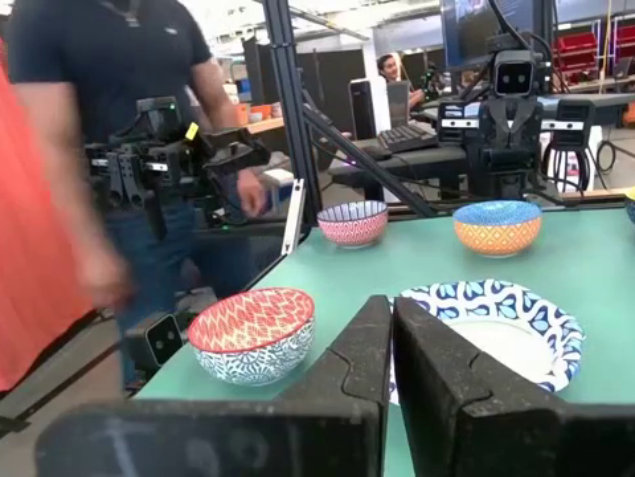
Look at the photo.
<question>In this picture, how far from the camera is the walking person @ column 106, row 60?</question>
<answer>Looks like 782 millimeters.</answer>
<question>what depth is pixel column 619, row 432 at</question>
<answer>Approximately 32 millimeters.</answer>
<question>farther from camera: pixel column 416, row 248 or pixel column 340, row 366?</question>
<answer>pixel column 416, row 248</answer>
